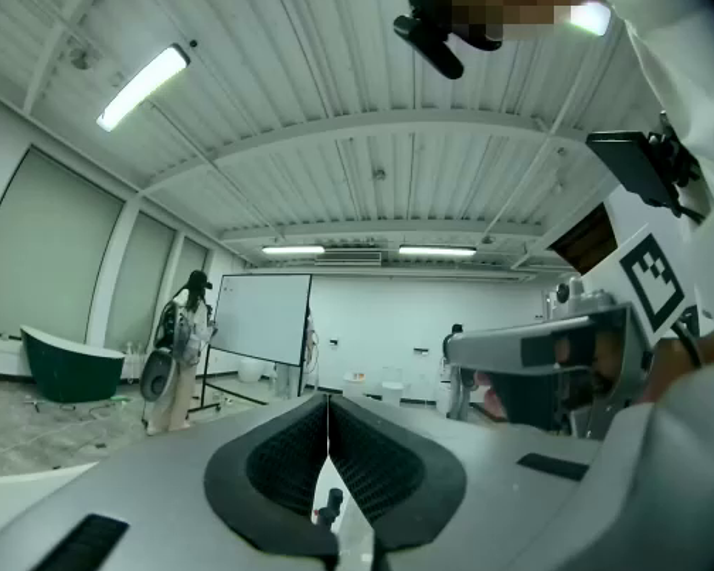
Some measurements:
Quick one: the whiteboard seen at (262, 319) nearer the lens than the point at (495, 228)? Reply YES or NO. -> YES.
is the point at (186, 398) behind the point at (254, 251) depth-wise
Reply YES or NO. -> NO.
i need the depth for the point at (278, 278)
Answer in centimeters. Reply in plain English. -> It's roughly 245 cm from the lens.
Depth to the point at (357, 204), please. Answer in centimeters. Reply in plain English. -> Estimated at 335 cm.
